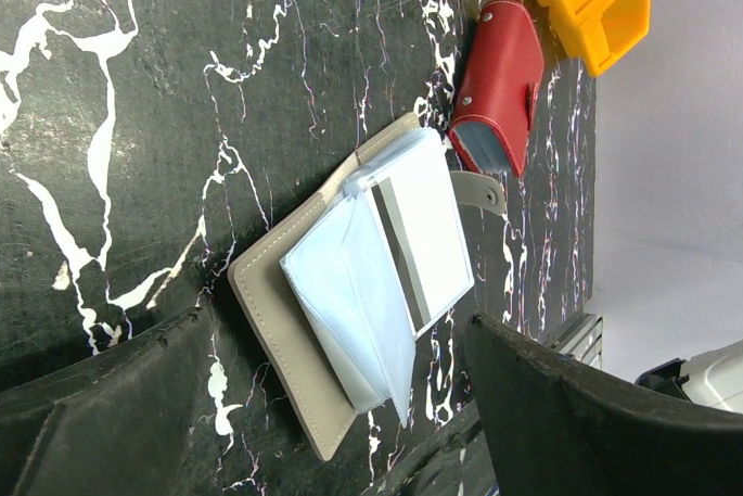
Say whether the red wallet at 496,100 is less than 13 cm from the pincer tips. True or false?
false
